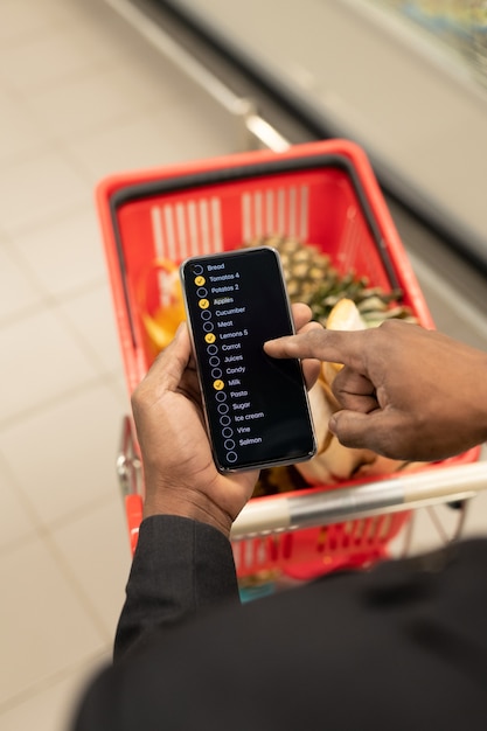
Input: Work out how far the red shopping basket at pixel [230, 221] is from the smartphone at pixel [243, 363].
Output: around 35.3 centimetres
Input: What's the grasp width for the smartphone?
Output: around 7.4 centimetres
Input: Set the gripper width for the red shopping basket: how wide is it?
Output: around 28.5 centimetres
Input: The red shopping basket — how long is it?
Output: around 41.2 centimetres
Input: Give me the longest visible dimension of the smartphone.
Output: around 16.4 centimetres
